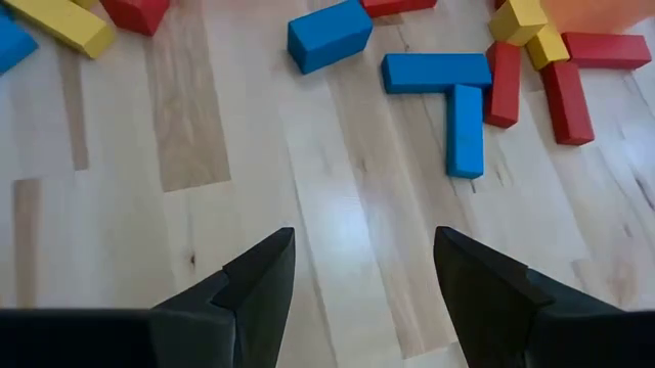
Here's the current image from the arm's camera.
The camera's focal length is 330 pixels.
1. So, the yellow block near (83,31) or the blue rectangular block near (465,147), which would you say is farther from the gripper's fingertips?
the yellow block
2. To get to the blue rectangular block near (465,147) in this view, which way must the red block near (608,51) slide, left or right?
left
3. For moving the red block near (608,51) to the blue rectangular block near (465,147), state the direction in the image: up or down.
down
